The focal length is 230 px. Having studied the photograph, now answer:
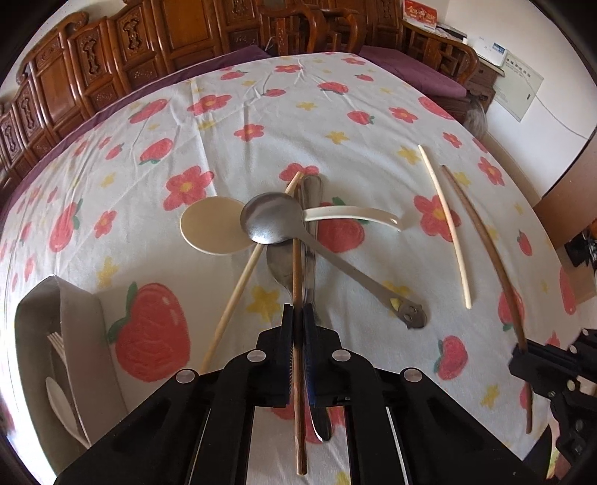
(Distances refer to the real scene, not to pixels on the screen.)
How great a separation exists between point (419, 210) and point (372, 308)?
0.347 ft

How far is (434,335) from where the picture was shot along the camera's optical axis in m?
0.142

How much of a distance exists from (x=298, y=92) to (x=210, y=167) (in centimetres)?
19.1

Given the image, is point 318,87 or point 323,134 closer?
point 323,134

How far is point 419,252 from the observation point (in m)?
0.171

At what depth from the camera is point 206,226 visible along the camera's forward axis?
154 millimetres

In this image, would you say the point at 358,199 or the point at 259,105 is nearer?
the point at 358,199

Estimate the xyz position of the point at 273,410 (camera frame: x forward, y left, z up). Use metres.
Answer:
(0.122, 0.016, -0.101)

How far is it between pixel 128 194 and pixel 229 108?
0.175 metres

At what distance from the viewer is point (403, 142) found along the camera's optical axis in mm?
232

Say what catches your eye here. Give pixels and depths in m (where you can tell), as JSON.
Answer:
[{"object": "steel spoon", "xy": [272, 221], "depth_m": 0.160}, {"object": "reddish-brown chopstick", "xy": [296, 269], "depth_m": 0.148}, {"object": "grey tray", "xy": [80, 335]}]

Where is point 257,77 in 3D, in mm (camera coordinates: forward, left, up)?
(312, 72, 310)

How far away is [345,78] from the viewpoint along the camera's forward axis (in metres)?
0.314

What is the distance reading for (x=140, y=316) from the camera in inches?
5.72

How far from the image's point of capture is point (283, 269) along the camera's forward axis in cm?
15.7

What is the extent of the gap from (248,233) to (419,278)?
0.135m

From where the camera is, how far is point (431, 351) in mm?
137

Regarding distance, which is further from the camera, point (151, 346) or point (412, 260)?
point (412, 260)
